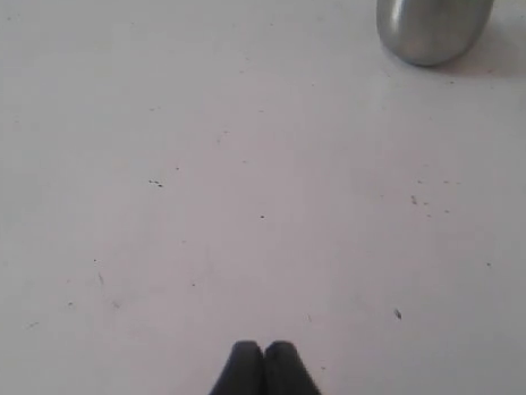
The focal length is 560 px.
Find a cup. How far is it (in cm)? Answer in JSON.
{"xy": [437, 20], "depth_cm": 36.1}
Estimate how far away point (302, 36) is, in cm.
42.8
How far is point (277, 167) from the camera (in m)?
0.333
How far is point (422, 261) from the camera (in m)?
0.291
